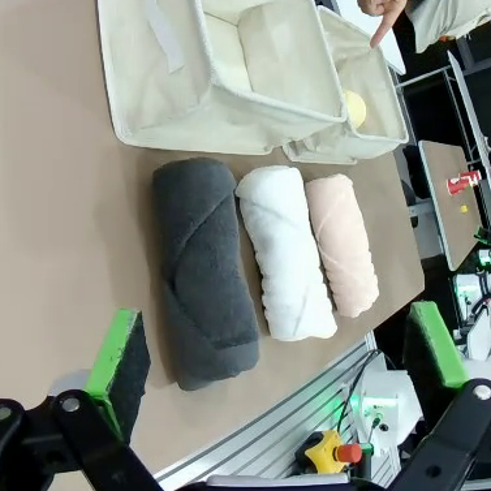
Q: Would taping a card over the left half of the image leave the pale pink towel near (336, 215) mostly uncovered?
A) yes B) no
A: A)
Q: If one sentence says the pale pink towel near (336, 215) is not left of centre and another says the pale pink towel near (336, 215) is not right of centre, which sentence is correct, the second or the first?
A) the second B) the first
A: B)
